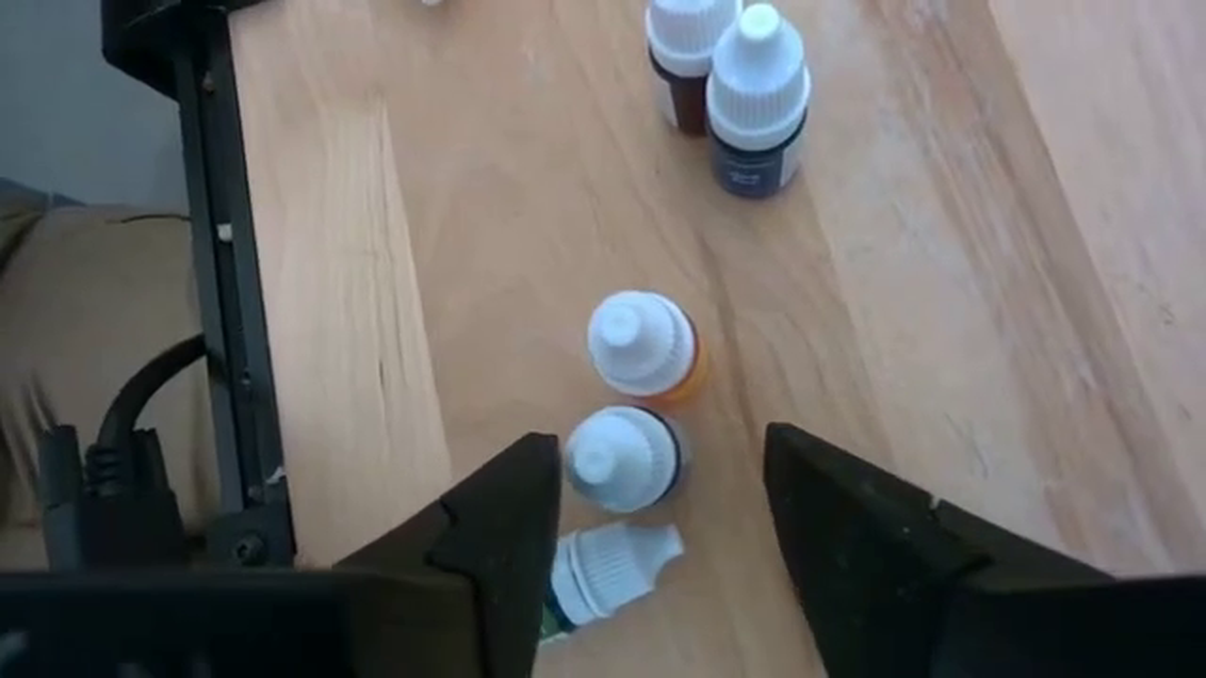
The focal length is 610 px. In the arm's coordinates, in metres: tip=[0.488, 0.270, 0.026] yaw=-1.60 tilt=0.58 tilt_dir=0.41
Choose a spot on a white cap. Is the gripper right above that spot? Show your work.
White cap: at (760, 83)
Spot straight below the gripper: (664, 445)
Gap right in the image ≈ 0.019 m
Gap up in the image ≈ 0.057 m
Image right, in the arm's axes = (cos(yaw), sin(yaw)) = (cos(-1.60), sin(-1.60)) = (-0.029, -1.000)
Image up, in the arm's axes = (-sin(yaw), cos(yaw)) = (1.000, -0.029)
Move = gap right · image right + gap up · image up = 0.019 · (-0.029, -1.000) + 0.057 · (1.000, -0.029) = (0.056, -0.021) m
Goal = tip + move = (0.488, 0.270) + (0.056, -0.021) = (0.544, 0.249) m
Length of the move = √(0.056² + (-0.021)²) = 0.060 m
Lined up (within 0.02 m)? 0.060 ≥ 0.02, so no
